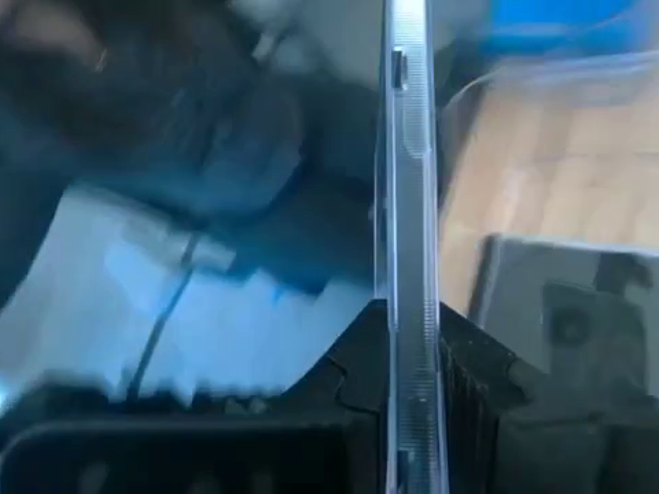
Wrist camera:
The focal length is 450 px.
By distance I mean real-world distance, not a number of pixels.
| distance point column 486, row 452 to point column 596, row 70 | 40.2 centimetres |
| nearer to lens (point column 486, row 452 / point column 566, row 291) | Point column 486, row 452 |
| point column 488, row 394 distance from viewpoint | 6.2 centimetres |
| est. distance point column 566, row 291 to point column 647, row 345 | 6.4 centimetres |
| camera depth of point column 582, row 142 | 35.2 centimetres |
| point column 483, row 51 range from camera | 42.2 centimetres |
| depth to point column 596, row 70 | 35.9 centimetres |
